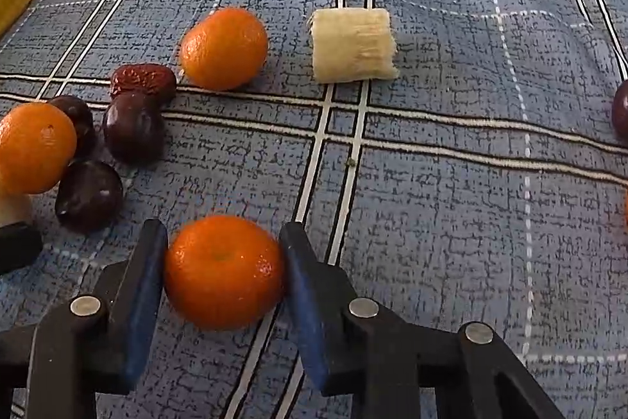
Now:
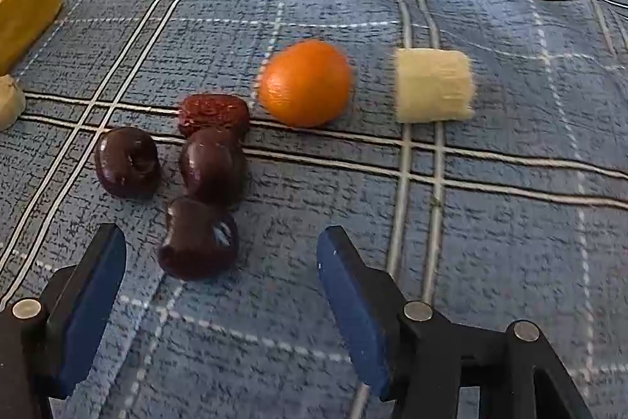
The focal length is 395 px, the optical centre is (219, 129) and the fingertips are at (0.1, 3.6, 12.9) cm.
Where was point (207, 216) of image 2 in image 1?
[96, 175]
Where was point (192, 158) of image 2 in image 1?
[108, 123]
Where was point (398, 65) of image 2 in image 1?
[315, 25]
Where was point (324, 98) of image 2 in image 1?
[236, 62]
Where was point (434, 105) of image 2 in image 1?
[351, 63]
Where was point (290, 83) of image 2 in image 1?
[204, 49]
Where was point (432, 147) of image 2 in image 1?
[354, 107]
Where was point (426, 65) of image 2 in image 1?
[343, 23]
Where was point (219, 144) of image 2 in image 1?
[131, 108]
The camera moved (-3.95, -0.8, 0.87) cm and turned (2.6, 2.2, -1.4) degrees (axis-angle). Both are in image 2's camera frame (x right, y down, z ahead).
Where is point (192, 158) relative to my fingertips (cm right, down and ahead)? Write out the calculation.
Match in image 1: (108, 123)
Lens distortion: small
Without the rotation = (108, 123) rotated by (-2.6, -2.2, 1.4) degrees = (91, 138)
Shift in x = 91 − 192 = -101 px
Pixels from centre = 91 − 219 = -128 px
Depth = (focal length × move right − pixels from centre × move ahead) / shift = (395 × (-3.95) − (-128) × 0.87) / (-101) = (-1560.25 − (-111.36)) / (-101) = -1448.89 / (-101) = 14.3 cm
Right of the camera = (x − centre x) × depth / focal length = (192 − 219) × 14.3 / 395 = -1.0 cm
Down from the camera = (y − centre y) × depth / focal length = (158 − 129) × 14.3 / 395 = 1.0 cm
Offset = (right, down, depth) − fingertips = (-1.0, 1.0, 14.3) − (0.1, 3.6, 12.9) = (-1.1, -2.6, 1.4) cm
Is that point where the fingertips would close? no
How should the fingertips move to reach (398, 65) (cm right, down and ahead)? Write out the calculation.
Match in image 1: (315, 25)
Lens distortion: too large to triangulate
Estimated depth ≈ 14.4 cm
Right of the camera ≈ 7.1 cm
Down from the camera ≈ -2.6 cm
Offset = (right, down, depth) − fingertips = (7.1, -2.6, 14.4) − (0.1, 3.6, 12.9) = (7.0, -6.2, 1.5) cm
Is that point where the fingertips would close? no
